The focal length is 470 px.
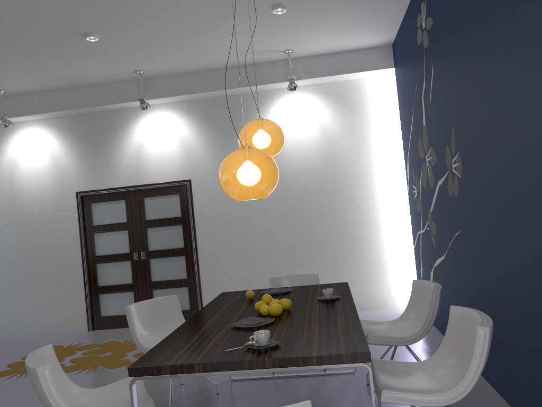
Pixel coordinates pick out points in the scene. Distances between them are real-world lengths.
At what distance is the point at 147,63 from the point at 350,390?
4.53m

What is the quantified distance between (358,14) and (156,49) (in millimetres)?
2338

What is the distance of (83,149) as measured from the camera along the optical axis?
697cm

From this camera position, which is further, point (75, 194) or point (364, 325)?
point (75, 194)

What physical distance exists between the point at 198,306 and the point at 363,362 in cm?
492

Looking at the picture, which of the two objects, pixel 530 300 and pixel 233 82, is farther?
pixel 233 82

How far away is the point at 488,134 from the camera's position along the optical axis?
3.05 metres

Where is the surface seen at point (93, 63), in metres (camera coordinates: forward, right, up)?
(5.77, -2.18, 1.72)

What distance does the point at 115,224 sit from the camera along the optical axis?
6.92 metres

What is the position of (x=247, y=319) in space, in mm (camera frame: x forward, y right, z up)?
(2923, -143, -720)

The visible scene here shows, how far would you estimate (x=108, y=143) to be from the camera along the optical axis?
6.93 metres

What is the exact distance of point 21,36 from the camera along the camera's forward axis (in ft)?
15.8

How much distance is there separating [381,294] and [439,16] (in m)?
3.79

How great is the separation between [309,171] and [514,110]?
4.05 meters

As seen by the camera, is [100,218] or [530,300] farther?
[100,218]

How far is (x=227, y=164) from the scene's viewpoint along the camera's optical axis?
8.69 ft

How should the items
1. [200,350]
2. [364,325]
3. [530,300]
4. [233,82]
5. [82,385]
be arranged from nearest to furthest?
[200,350], [530,300], [364,325], [82,385], [233,82]

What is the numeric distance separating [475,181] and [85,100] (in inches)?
213

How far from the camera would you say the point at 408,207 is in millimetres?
6420

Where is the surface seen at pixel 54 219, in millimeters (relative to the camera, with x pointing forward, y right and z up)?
(7004, -3226, -233)

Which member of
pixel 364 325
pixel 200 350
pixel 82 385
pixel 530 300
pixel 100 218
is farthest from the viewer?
pixel 100 218

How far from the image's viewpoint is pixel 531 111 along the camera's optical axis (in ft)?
7.88

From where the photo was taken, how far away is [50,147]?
23.1 ft
